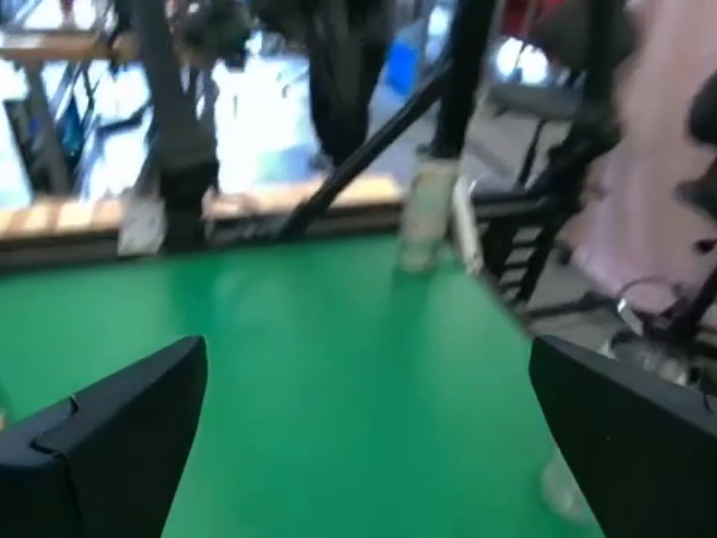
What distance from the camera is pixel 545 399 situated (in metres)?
0.10

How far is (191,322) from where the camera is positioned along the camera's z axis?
527mm

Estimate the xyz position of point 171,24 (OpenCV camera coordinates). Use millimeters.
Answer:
(-207, -270, 521)

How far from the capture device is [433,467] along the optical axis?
1.349 feet

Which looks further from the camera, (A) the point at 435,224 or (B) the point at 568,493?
(A) the point at 435,224

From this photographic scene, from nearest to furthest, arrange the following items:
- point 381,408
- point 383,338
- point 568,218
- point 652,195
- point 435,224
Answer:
point 381,408
point 383,338
point 435,224
point 568,218
point 652,195

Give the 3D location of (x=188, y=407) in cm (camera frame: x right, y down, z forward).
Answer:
(-3.3, 2.7, 9.2)

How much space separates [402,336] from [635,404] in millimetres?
470

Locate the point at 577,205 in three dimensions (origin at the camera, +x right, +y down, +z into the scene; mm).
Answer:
(360, -105, 823)

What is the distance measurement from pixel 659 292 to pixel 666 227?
298 millimetres

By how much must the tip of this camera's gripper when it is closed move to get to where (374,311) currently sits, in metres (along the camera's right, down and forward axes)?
(0.015, 0.030, 0.468)

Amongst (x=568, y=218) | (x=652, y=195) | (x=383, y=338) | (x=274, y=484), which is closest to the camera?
(x=274, y=484)

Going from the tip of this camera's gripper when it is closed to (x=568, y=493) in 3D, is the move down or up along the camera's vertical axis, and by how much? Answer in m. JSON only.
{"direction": "down", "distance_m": 0.153}

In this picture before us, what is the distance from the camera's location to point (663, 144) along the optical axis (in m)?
2.38

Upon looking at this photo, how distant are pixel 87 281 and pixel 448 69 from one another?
0.51 metres

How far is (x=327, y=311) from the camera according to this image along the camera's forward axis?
0.57m

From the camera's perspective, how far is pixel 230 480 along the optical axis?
0.38 m

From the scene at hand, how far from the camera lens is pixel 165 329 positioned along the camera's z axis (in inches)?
20.10

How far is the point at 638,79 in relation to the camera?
2573 mm

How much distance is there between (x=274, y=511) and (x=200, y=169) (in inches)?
15.61

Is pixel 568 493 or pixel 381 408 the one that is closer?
pixel 568 493

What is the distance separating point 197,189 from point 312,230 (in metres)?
0.17

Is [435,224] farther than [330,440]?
Yes

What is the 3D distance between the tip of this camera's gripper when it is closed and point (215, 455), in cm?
33.7

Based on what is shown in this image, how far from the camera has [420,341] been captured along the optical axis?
54.4 cm

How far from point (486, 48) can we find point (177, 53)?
14.25 inches

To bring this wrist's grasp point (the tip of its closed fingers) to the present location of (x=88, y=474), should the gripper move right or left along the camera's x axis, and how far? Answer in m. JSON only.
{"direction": "left", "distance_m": 0.038}
